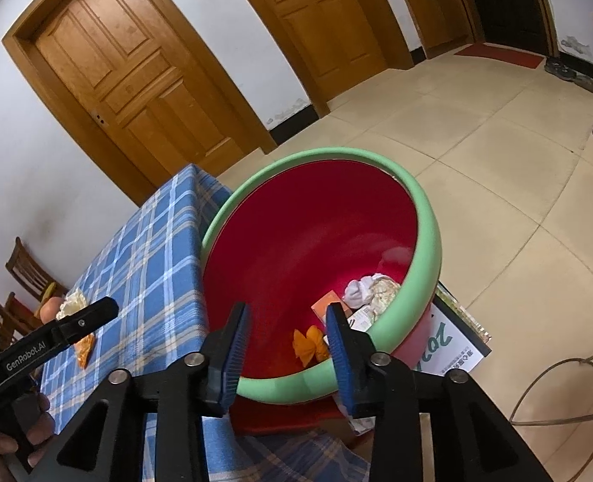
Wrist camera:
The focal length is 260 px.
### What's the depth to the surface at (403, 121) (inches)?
47.1 in

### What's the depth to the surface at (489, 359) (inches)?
17.7 in

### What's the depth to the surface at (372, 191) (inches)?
10.3 in

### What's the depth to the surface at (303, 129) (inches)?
64.7 in

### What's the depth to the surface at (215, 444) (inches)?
4.5 in

